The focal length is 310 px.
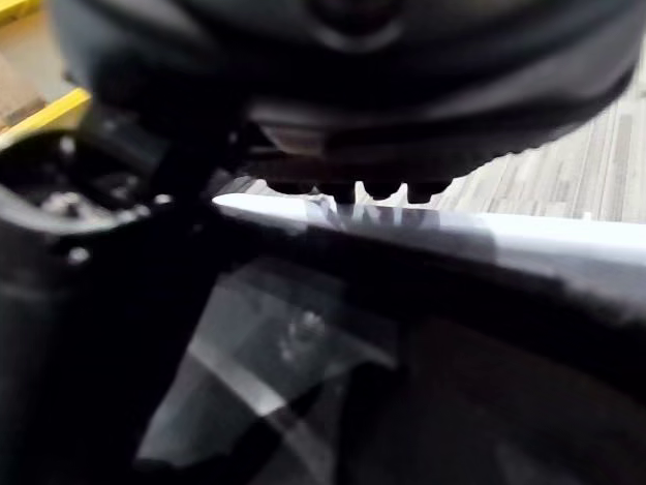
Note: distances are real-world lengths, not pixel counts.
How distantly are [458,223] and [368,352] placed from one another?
0.05 metres

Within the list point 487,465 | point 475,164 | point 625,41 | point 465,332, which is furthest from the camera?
point 465,332

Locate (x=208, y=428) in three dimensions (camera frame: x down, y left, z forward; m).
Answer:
(0.055, 0.034, 0.092)

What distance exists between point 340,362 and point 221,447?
4.1 centimetres

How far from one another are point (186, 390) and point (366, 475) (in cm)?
6.2

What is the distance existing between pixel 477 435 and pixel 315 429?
0.138 feet

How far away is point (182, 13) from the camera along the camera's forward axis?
1.45 inches

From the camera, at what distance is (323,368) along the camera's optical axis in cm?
10.5

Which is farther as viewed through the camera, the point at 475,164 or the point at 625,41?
the point at 475,164

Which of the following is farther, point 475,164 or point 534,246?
point 534,246

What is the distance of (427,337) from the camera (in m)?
0.10

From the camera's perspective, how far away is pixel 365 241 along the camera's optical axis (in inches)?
4.80

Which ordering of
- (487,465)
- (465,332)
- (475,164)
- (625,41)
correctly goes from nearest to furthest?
(625,41)
(475,164)
(487,465)
(465,332)

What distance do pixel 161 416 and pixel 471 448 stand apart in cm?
9.2

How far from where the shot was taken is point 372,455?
8.1 cm

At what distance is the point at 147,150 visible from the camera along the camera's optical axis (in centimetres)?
4.6

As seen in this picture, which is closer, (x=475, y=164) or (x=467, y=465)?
(x=475, y=164)

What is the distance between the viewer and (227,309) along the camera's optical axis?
141 mm

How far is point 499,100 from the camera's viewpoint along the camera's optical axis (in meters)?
0.04

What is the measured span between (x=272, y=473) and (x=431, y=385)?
4.8cm

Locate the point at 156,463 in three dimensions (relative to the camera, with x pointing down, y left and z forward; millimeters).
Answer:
(78, 58, 109)

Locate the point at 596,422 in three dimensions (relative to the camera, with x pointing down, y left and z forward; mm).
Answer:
(43, -66, 71)

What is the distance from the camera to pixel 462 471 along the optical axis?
0.08m
